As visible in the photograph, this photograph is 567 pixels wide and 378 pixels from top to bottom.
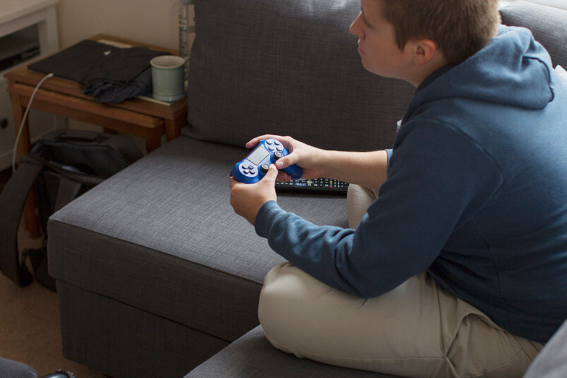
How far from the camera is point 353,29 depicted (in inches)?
46.9

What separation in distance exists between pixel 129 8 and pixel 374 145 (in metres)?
1.17

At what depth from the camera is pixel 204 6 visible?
1960 mm

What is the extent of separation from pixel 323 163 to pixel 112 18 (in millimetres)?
1406

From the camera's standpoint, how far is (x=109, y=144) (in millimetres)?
2082

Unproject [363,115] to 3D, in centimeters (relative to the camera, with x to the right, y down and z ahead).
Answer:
(20, -19, 180)

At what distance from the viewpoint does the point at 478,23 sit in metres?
1.07

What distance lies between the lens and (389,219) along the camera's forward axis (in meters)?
1.05

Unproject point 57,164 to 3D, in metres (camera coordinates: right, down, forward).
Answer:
(-0.64, -0.07, 2.05)

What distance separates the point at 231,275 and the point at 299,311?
1.16 ft

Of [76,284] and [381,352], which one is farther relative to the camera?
[76,284]

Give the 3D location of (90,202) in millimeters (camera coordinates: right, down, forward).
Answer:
(-469, 34, 1762)

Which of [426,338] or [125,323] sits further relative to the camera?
[125,323]

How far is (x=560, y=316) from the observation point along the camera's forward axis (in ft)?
3.79

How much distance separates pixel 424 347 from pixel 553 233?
0.28m

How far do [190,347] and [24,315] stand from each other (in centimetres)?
68

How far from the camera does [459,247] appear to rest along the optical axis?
45.9 inches

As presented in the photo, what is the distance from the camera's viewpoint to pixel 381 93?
1.78 meters

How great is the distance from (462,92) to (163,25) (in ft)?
5.43

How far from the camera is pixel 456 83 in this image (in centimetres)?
105

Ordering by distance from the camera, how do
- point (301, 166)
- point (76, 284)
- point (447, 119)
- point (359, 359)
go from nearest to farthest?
point (447, 119) < point (359, 359) < point (301, 166) < point (76, 284)

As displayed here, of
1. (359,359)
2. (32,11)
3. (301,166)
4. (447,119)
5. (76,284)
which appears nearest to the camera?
(447,119)
